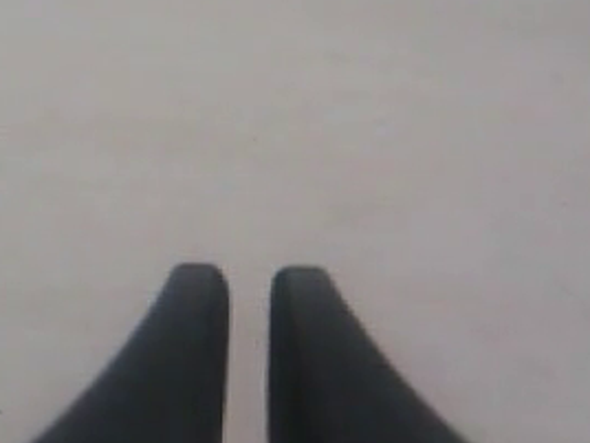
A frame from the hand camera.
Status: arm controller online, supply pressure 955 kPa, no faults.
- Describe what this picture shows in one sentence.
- Two dark gripper fingers reach in from the bottom edge against a plain, pale, pinkish-grey surface.
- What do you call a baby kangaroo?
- A joey
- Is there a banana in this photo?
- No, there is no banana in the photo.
- Estimate how far from the lens the surface at 461,309 is.
- 36.1cm
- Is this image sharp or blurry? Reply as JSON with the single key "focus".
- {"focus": "blurry"}
- Tell which is farther away: the surface at 25,243 or the surface at 280,111.
- the surface at 280,111
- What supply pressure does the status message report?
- The reported supply pressure is 955 kPa.
